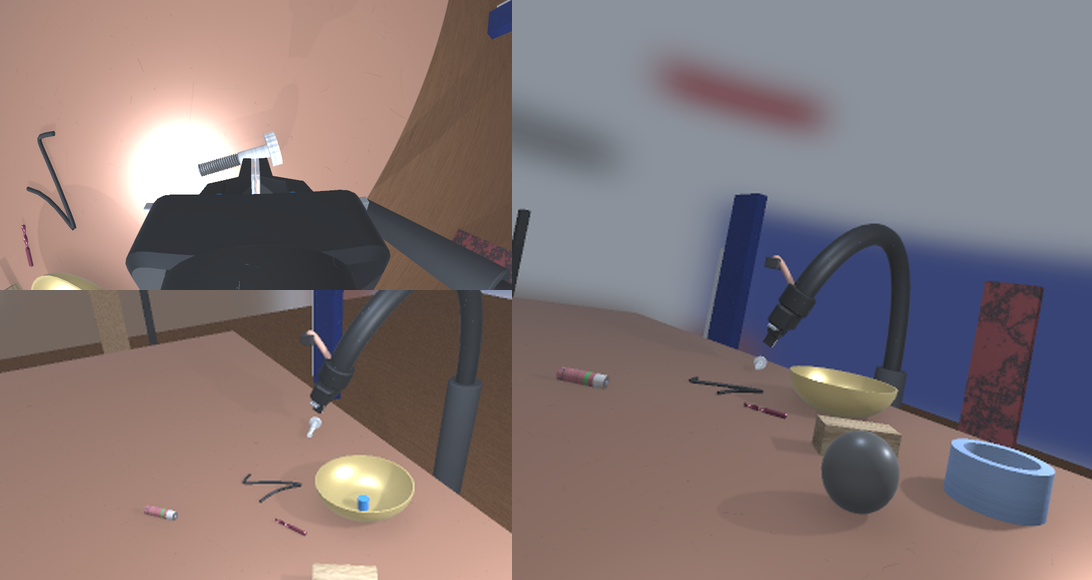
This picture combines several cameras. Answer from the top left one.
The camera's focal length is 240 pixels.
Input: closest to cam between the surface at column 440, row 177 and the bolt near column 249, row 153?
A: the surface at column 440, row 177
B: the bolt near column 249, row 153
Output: B
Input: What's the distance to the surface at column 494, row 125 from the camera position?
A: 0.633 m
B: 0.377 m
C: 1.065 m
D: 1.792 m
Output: C
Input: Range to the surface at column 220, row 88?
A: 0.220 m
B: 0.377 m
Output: A
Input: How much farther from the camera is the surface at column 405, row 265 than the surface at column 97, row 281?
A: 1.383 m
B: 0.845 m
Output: B
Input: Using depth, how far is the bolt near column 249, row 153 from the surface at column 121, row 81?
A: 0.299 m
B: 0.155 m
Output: B
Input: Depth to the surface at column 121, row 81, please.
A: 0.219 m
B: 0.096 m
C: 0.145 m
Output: A
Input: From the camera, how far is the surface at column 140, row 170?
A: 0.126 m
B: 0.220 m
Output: B
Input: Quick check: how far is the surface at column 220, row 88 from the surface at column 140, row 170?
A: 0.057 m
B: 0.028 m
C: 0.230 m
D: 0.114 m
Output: D
